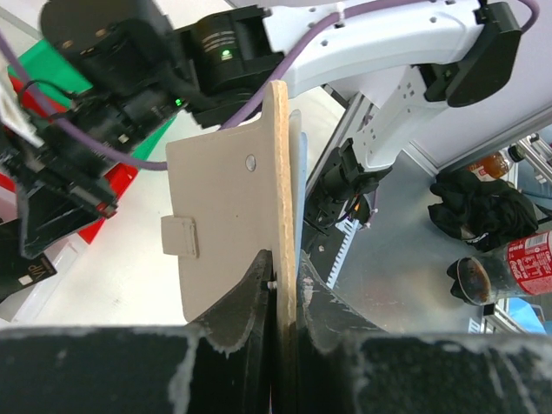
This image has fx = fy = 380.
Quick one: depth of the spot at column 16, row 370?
About 3.2 cm.
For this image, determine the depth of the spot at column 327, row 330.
About 7.2 cm.
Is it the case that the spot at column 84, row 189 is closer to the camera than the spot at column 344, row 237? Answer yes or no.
Yes.
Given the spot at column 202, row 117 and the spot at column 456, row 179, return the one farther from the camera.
The spot at column 456, row 179.
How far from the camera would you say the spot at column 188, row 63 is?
About 30.2 cm.
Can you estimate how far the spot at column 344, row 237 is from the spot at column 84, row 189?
About 49.0 cm.
